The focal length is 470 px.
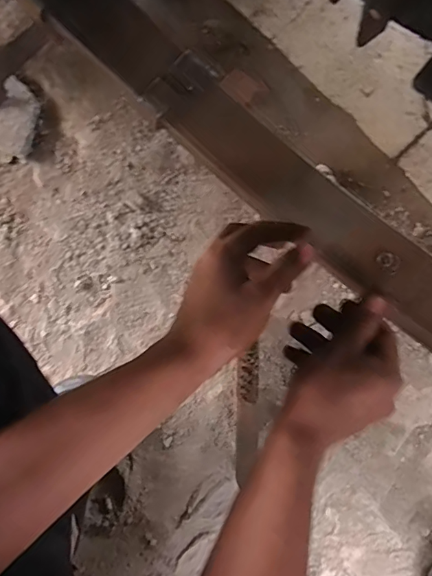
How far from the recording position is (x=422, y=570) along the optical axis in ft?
1.984

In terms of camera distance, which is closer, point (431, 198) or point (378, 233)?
point (378, 233)

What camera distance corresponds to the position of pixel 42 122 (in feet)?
2.409

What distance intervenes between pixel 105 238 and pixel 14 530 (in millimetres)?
464

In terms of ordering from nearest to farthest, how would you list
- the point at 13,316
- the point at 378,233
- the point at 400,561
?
the point at 378,233
the point at 400,561
the point at 13,316

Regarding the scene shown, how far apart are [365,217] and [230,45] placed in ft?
1.475

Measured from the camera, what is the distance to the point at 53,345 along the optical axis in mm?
677

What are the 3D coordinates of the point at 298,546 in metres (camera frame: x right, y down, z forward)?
(0.055, 0.173, 0.317)

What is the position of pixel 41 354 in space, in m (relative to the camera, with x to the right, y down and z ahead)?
(-0.248, 0.095, 0.680)

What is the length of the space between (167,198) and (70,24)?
0.918 feet

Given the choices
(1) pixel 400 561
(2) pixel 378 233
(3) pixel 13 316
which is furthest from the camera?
(3) pixel 13 316

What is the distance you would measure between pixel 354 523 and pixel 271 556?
380mm

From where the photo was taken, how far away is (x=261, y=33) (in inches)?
28.69

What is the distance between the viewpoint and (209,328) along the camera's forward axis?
327mm

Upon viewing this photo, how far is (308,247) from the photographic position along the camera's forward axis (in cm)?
36.7

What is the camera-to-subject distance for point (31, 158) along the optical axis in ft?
2.385

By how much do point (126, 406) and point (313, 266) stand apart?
0.417 m

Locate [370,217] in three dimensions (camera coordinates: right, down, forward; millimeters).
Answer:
(141, -64, 429)

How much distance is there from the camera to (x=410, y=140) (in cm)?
70.2

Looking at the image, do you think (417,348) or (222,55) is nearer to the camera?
(417,348)

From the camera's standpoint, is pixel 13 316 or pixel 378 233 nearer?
pixel 378 233

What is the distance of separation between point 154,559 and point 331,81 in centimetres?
72.6

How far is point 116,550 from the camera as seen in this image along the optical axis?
0.637 meters
